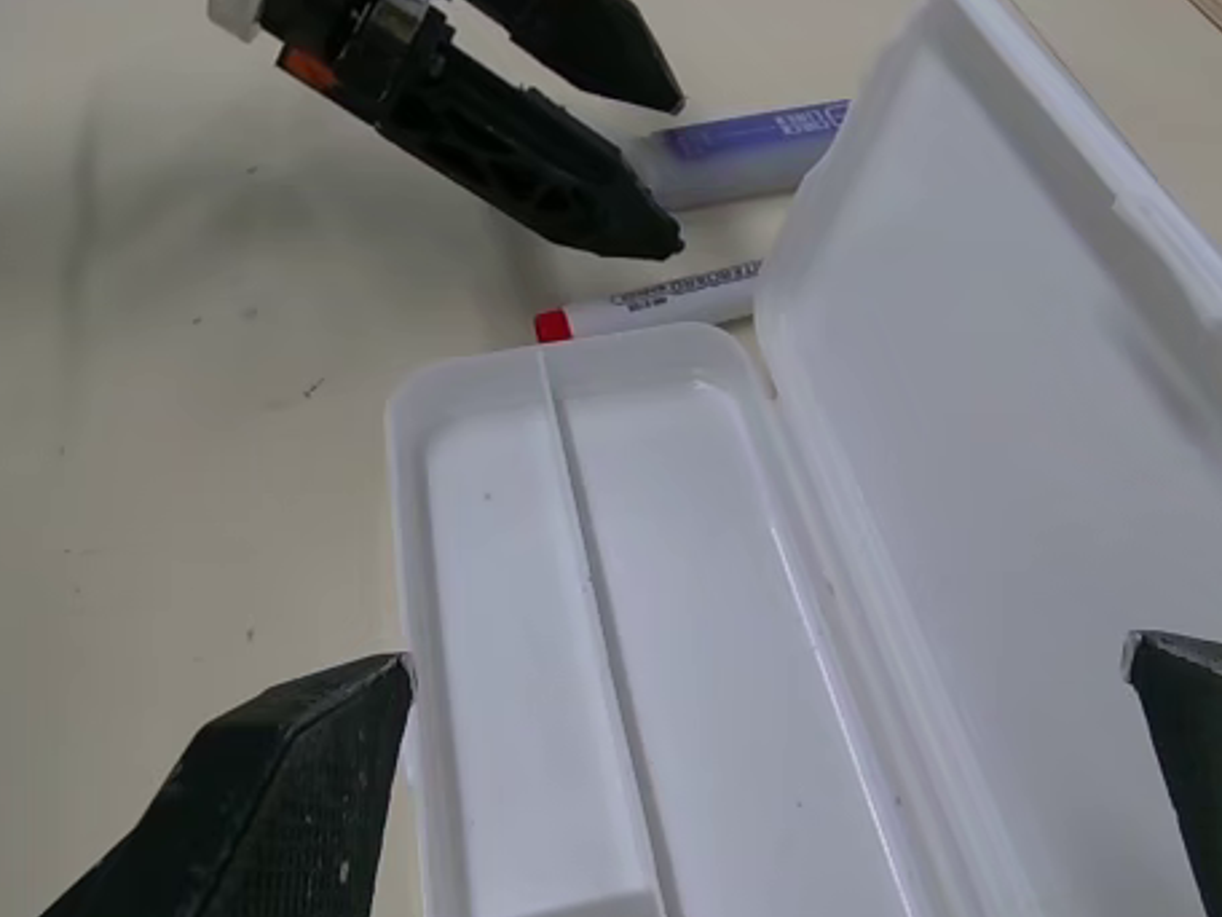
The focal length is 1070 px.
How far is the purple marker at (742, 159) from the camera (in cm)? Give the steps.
True size ≈ 2.2 cm
Opposite edges: (736, 120), (749, 196)
Apparent size = √((749 - 736)² + (196 - 120)²) = 77 px
Depth = focal length · true size / apparent size = 1070 · 2.2 / 77 = 30.6 cm
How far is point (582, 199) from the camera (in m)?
0.26
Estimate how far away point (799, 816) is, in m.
0.20
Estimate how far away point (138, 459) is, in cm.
25.7
